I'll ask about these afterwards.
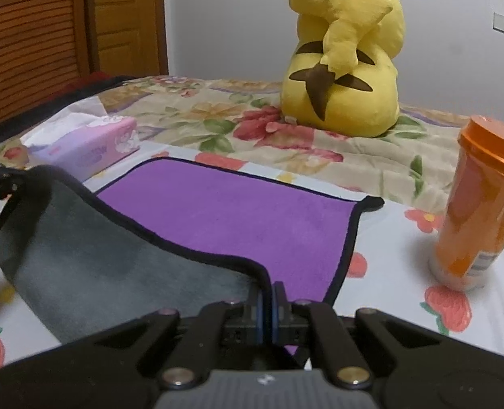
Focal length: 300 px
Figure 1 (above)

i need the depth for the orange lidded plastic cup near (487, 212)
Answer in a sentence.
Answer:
Seen from the camera, the orange lidded plastic cup near (487, 212) lies at a depth of 6.3 inches.
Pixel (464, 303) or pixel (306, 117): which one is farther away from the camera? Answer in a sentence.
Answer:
Checking pixel (464, 303) against pixel (306, 117), the farther from the camera turns out to be pixel (306, 117).
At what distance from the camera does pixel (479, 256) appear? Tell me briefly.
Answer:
The depth of pixel (479, 256) is 7.0 inches.
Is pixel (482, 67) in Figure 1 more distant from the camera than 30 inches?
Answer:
Yes.
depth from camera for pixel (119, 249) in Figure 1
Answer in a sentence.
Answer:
In camera coordinates, pixel (119, 249) in Figure 1 has a depth of 7.6 inches.
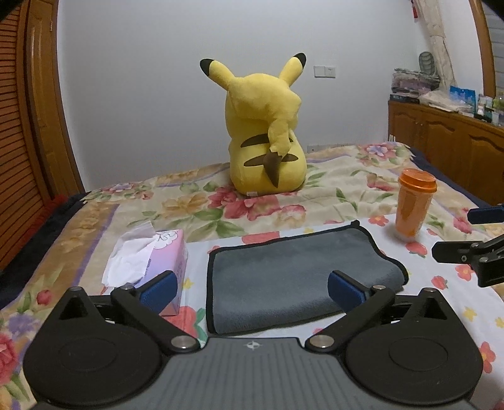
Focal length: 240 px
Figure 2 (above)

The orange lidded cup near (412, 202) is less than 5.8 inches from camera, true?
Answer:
No.
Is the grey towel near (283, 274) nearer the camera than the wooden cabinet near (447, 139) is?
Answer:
Yes.
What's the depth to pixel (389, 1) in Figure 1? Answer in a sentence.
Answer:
Pixel (389, 1) in Figure 1 appears at a camera distance of 15.1 inches.
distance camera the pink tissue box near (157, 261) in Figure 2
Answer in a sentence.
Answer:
The pink tissue box near (157, 261) in Figure 2 appears at a camera distance of 13.0 inches.
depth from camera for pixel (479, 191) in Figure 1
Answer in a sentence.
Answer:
The z-distance from the camera to pixel (479, 191) in Figure 1 is 6.4 inches.
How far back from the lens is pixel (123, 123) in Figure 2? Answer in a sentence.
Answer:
Pixel (123, 123) in Figure 2 has a depth from the camera of 54.4 inches.
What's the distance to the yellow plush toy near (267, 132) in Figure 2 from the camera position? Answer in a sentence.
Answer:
Seen from the camera, the yellow plush toy near (267, 132) in Figure 2 lies at a depth of 24.1 inches.
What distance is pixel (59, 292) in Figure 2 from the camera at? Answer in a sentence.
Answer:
The camera sees pixel (59, 292) in Figure 2 at a depth of 13.5 inches.
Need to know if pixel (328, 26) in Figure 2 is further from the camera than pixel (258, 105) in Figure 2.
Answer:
Yes.
